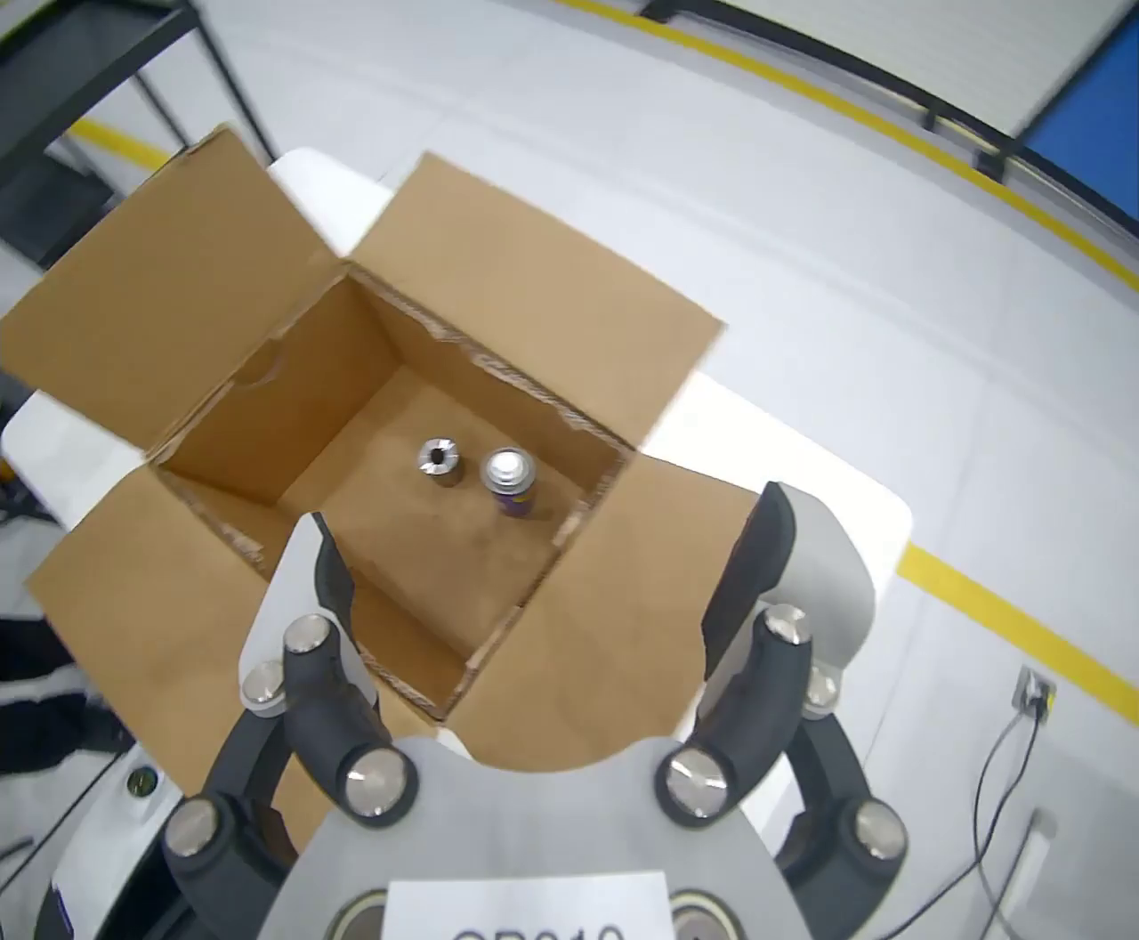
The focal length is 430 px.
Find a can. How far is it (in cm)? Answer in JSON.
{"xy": [508, 468], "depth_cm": 37.7}
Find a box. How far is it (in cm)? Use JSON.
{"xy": [278, 380], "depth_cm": 38.4}
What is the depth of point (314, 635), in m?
0.082
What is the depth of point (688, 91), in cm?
158.8
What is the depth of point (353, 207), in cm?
59.4
